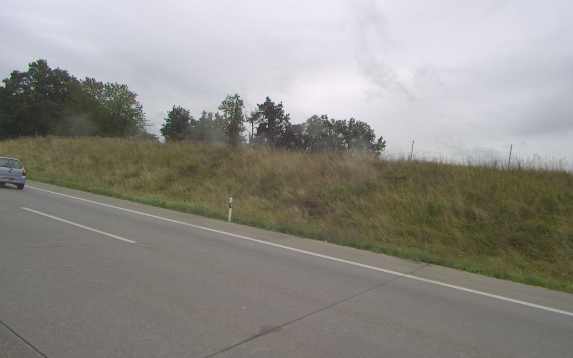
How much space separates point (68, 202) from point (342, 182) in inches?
526

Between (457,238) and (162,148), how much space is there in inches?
1065

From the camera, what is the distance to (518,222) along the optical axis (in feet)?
45.7

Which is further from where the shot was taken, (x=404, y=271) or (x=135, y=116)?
(x=135, y=116)

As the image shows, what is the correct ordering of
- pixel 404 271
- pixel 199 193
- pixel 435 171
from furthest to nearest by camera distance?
pixel 199 193, pixel 435 171, pixel 404 271

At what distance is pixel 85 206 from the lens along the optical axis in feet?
47.2

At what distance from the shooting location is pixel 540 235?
1327cm

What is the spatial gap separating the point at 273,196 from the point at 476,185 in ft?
36.7

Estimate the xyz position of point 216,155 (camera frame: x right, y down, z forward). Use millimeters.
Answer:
(-5523, -1756, 28240)

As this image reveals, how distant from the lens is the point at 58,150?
4189 centimetres

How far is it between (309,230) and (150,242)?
24.7 feet

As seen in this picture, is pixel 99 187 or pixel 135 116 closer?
pixel 99 187

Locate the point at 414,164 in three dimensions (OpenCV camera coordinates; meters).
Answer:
(7.40, -0.78, 19.78)

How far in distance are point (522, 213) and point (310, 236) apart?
9.16m

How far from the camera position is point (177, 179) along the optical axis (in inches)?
1050

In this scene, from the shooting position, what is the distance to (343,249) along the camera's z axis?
11560mm

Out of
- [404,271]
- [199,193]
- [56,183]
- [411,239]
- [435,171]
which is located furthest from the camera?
[56,183]

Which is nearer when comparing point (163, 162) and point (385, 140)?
point (163, 162)

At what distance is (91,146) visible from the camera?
38160 mm

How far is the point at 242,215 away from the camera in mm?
17166

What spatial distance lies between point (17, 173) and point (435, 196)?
1986cm

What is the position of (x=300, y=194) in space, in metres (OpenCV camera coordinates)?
(0.83, 0.86, 20.02)

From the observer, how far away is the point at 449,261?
11.1 m
